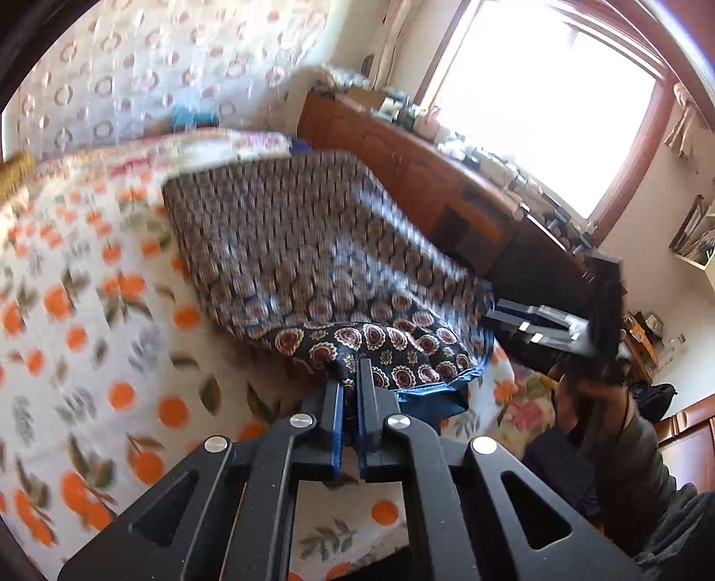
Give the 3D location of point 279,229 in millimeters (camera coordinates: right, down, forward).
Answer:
(-67, -67, 254)

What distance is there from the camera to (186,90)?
3.851 feet

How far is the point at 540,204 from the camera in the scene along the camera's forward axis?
1082mm

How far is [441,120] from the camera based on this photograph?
4.445 ft

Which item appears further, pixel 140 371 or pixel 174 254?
pixel 174 254

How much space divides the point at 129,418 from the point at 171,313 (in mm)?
90

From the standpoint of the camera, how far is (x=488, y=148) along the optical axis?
135.3 cm

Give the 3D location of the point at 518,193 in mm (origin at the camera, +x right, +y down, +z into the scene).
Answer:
(885, -555, 1177)

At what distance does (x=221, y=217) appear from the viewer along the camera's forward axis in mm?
231

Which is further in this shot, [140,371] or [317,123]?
[317,123]

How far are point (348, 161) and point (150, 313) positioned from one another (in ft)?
0.941

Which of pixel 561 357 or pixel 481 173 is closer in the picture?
pixel 561 357

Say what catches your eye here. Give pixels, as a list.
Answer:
- orange-print cloth (80, 277)

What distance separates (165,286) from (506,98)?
1890 millimetres

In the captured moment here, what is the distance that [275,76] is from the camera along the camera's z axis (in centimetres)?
142.4

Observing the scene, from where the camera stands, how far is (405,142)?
128.9 cm

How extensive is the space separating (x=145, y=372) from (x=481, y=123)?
1891 mm

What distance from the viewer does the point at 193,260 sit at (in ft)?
0.661
